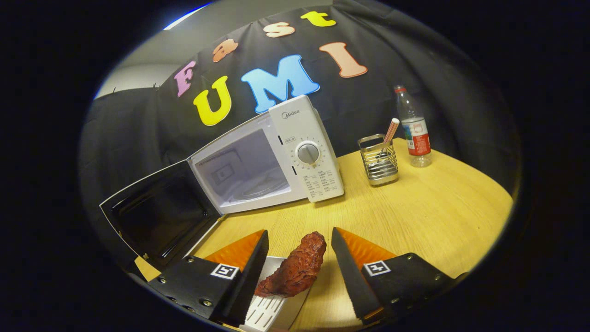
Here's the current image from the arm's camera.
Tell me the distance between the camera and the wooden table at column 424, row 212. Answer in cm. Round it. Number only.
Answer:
17
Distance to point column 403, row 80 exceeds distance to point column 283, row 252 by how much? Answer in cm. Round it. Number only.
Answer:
26
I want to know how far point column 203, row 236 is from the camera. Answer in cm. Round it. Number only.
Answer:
33
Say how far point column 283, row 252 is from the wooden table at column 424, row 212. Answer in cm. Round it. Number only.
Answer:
24
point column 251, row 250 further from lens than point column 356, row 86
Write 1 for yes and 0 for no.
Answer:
0
